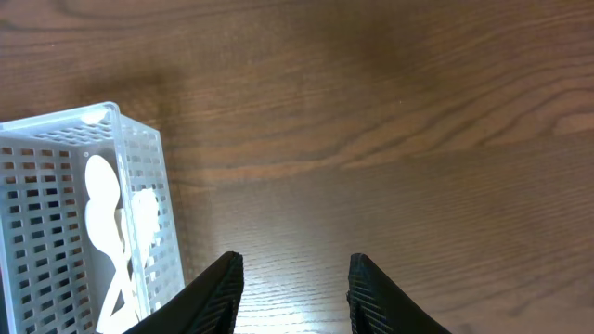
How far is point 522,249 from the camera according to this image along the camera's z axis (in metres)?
0.311

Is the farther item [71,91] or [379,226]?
[71,91]

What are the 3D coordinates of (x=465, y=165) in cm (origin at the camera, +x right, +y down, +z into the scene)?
(18.1, 0.0, 31.7)

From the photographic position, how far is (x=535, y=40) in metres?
0.316

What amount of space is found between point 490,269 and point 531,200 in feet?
0.274

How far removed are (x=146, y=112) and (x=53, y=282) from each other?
0.194m

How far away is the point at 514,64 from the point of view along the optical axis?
0.317m

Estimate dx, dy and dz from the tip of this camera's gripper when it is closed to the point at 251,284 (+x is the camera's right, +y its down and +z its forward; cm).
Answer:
(-4.6, 9.5, 23.5)

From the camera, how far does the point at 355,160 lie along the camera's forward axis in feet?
1.068

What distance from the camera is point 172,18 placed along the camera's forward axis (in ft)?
1.128

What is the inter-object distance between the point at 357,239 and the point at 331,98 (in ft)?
0.509

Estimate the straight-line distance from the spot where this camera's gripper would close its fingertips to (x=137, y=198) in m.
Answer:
0.225

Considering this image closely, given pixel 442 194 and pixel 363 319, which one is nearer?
pixel 363 319

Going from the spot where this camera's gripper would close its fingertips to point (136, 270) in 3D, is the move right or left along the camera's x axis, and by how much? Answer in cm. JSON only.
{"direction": "left", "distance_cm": 12.7}

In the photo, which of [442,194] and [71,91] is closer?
[442,194]

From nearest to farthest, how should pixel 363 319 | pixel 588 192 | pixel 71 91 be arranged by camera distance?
pixel 363 319
pixel 588 192
pixel 71 91

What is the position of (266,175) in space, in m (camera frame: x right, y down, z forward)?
(-0.030, 0.011, 0.332)

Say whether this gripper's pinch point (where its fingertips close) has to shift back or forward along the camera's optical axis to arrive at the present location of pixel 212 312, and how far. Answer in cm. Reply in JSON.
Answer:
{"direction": "back", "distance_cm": 2.7}

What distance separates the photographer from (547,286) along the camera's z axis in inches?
12.12

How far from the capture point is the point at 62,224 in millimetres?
312

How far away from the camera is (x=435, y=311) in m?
0.315

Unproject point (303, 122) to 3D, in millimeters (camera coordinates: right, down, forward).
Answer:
(10, -47, 330)

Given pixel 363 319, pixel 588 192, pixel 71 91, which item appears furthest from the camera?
pixel 71 91

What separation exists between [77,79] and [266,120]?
230 millimetres

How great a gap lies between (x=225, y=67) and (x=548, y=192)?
0.370m

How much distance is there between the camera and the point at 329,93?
0.329m

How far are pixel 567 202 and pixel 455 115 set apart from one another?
0.475 feet
